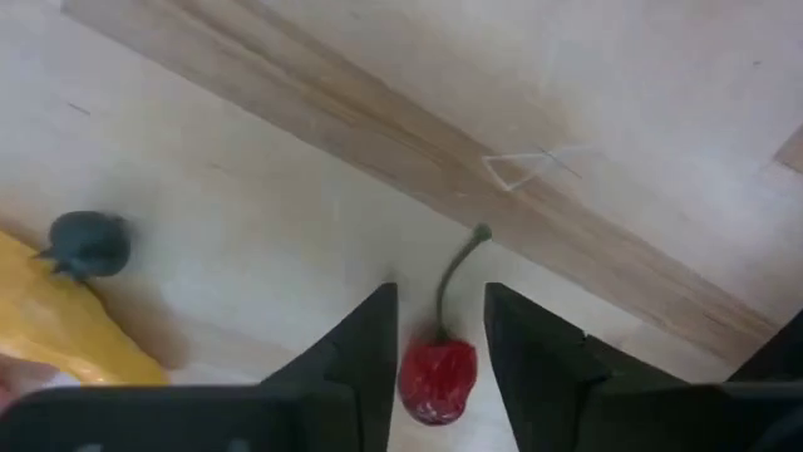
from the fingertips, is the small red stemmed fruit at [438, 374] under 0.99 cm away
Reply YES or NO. NO
